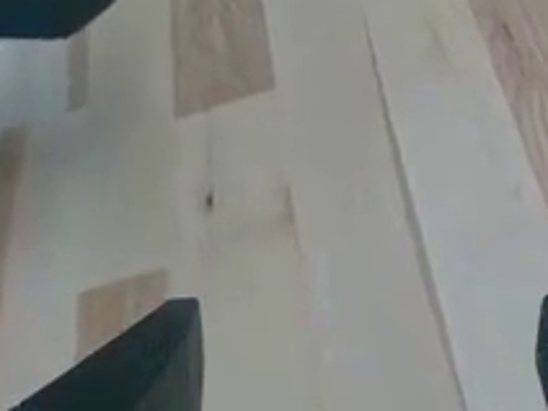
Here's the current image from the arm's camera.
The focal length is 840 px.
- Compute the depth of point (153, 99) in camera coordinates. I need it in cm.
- The scene depth at point (153, 99) is 37.6 centimetres.
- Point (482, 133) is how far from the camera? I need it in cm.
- Point (482, 133) appears at a camera distance of 31.1 centimetres.
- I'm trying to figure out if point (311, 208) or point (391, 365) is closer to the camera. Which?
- Between point (311, 208) and point (391, 365), the one more in the foreground is point (391, 365).
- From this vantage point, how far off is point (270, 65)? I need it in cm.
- Seen from the camera, point (270, 65) lies at a depth of 36.6 centimetres.
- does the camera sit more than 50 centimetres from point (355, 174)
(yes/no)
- No
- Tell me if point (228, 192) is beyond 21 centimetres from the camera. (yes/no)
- Yes
